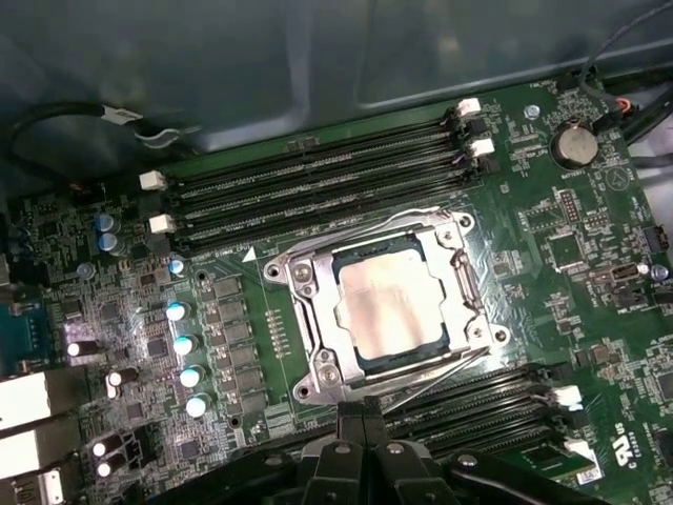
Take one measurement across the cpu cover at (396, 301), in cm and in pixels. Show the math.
Actual size: about 8.2 cm
Edges: (300, 330), (474, 279)
Size in pixels = sqrt((474 - 300)^2 + (330 - 279)^2) = 181 px
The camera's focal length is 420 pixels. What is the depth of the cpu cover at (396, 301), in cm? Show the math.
Distance = focal length * actual size / size in pixels = 420 * 8.2 / 181 = 19.0 cm
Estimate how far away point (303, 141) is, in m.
0.203
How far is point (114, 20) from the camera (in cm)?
11.6
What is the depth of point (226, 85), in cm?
15.9
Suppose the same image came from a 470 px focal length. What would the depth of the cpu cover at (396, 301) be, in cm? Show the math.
Distance = focal length * actual size / size in pixels = 470 * 8.2 / 181 = 21.3 cm
